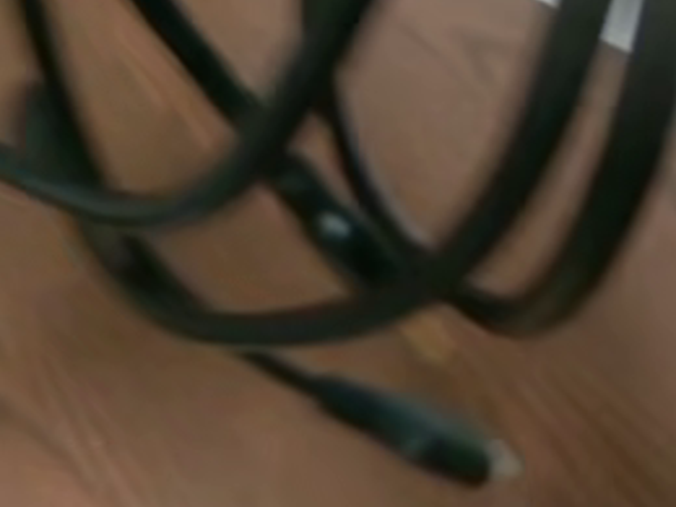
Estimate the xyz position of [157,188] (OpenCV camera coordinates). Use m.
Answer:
(-0.118, -0.043, 0.556)

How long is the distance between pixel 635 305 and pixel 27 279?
0.368m

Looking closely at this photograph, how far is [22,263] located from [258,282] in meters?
0.143

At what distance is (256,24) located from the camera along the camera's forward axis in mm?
691

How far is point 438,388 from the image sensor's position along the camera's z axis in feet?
1.536

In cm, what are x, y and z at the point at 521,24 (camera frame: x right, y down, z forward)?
(15.7, -19.5, 71.3)

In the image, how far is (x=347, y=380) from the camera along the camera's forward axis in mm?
469

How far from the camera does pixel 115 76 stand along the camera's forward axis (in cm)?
63.6

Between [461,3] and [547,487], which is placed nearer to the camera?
[547,487]

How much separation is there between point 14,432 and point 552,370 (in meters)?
0.293

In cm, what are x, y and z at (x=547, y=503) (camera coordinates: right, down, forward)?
(10.6, 12.6, 42.7)

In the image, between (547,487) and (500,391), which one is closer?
(547,487)

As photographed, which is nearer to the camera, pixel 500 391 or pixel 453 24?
pixel 500 391

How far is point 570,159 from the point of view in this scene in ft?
1.978

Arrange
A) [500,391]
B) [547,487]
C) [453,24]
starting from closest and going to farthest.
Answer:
1. [547,487]
2. [500,391]
3. [453,24]

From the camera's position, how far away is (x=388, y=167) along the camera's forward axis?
1.917ft

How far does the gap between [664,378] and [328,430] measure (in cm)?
19.6

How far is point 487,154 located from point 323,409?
24.2 cm

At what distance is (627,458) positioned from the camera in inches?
17.56

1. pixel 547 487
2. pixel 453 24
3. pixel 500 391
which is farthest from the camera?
pixel 453 24

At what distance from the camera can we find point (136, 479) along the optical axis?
0.424 metres

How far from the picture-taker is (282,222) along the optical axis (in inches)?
21.44

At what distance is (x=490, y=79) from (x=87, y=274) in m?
0.344
